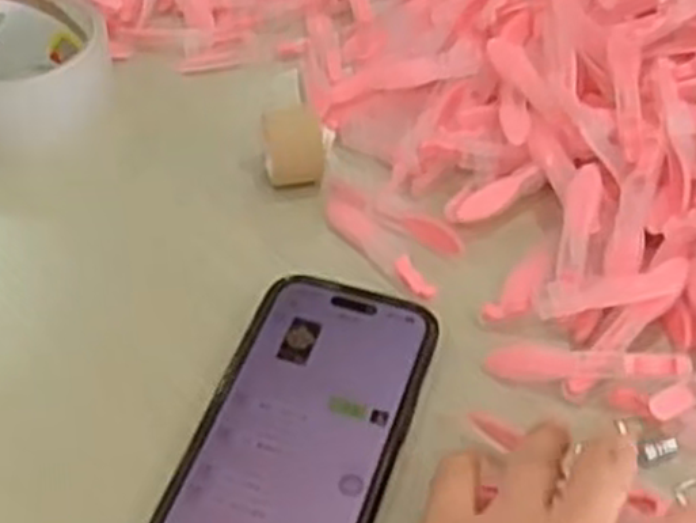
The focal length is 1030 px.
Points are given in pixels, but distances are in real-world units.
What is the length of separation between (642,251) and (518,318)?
0.060 metres

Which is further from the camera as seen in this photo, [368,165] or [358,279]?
[368,165]

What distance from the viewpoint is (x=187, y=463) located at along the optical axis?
386mm

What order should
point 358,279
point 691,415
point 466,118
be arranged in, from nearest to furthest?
point 691,415
point 358,279
point 466,118

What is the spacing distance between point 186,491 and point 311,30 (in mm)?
314

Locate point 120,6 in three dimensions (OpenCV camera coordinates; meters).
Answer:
(-0.133, -0.149, 0.598)

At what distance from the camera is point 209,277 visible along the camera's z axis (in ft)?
1.522

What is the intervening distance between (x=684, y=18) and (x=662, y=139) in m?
0.068

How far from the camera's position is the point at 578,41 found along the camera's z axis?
50.9 cm

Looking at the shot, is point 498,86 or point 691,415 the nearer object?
point 691,415

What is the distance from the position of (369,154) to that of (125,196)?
125 millimetres

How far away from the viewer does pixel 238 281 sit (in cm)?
46.1

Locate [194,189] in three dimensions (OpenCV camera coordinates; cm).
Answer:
(-7.7, -3.6, 51.1)

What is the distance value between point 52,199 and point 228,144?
3.69 inches

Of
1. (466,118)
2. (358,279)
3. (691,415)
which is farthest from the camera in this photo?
(466,118)

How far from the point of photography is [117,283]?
46.4 cm

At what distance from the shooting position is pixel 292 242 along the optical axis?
48.0 cm

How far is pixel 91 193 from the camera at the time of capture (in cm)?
51.1

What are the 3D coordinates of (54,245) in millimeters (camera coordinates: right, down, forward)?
(-139, -8, 483)

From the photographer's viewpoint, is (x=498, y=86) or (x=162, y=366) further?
(x=498, y=86)

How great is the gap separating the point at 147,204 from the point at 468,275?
6.35 inches

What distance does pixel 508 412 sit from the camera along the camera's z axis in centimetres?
41.6

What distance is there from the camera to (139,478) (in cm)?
38.5
